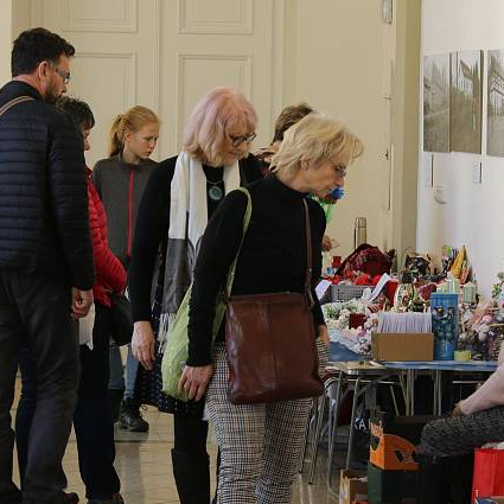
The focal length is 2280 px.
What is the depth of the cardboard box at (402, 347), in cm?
929.4
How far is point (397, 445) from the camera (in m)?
8.91
